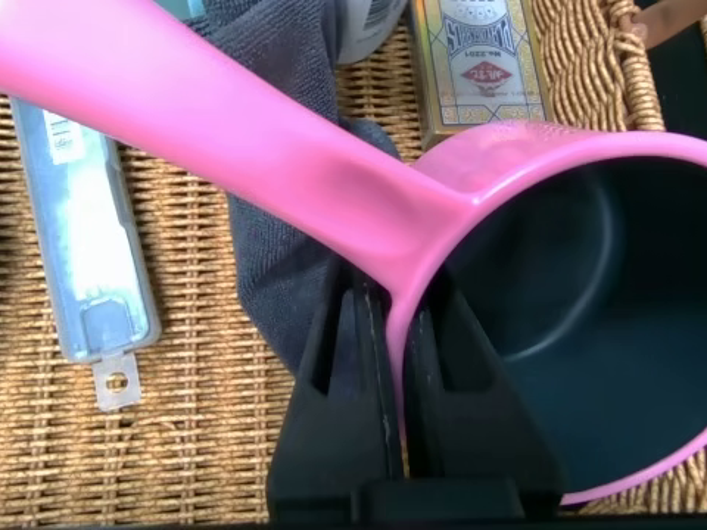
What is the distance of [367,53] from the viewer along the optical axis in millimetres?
237

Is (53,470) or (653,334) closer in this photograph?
(653,334)

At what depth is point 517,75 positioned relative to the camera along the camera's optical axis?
23.3cm

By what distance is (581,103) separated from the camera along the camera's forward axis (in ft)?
0.720

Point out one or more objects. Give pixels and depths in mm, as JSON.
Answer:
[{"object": "translucent grey case", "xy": [86, 243], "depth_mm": 185}, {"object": "pink saucepan", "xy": [616, 280], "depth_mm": 117}]

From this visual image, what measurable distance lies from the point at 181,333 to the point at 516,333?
0.137 m

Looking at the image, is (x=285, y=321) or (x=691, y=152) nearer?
(x=691, y=152)

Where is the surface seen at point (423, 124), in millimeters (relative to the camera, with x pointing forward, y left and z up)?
(230, -34, 68)

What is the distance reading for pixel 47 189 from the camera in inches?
7.35

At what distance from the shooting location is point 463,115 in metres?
0.223

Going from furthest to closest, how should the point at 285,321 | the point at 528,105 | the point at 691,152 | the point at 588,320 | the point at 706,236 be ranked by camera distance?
the point at 528,105 → the point at 285,321 → the point at 588,320 → the point at 706,236 → the point at 691,152

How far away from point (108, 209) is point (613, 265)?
0.590ft

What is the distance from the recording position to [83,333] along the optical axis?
0.178 meters

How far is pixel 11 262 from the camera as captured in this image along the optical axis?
0.194 m

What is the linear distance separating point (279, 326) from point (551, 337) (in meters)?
0.094

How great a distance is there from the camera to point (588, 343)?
0.118 m

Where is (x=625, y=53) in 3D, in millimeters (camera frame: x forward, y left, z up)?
(199, -113, 88)
